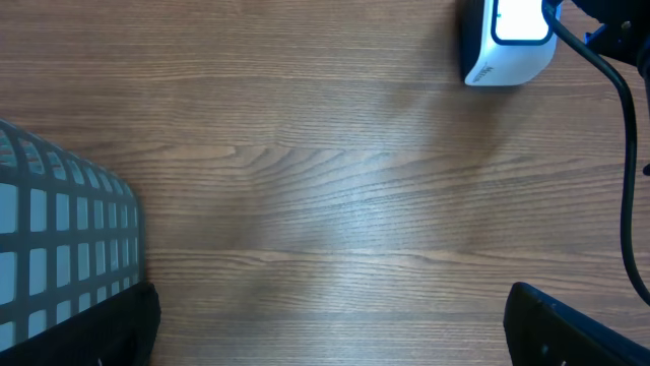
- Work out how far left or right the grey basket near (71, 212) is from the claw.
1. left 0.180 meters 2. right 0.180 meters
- 1
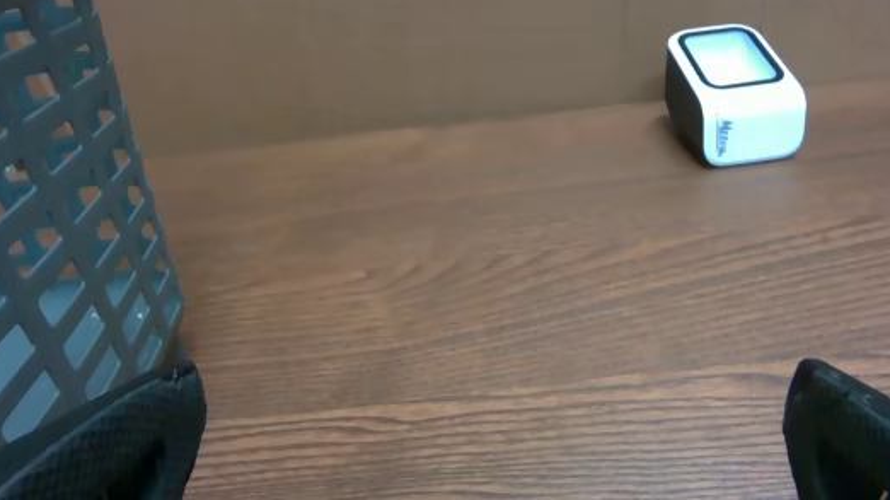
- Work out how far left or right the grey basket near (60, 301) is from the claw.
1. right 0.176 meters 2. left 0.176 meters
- 2
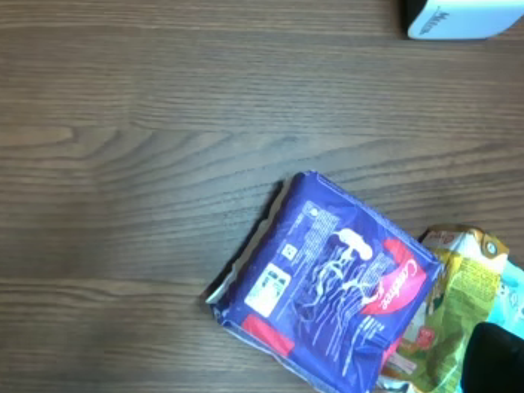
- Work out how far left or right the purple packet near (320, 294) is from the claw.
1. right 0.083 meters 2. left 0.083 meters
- 1
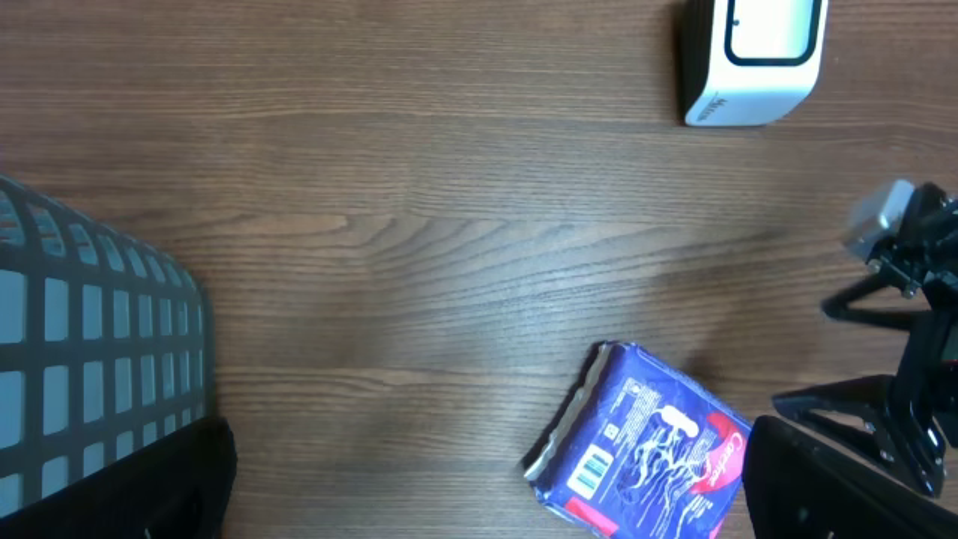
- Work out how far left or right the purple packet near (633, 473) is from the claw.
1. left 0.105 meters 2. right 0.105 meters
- 2
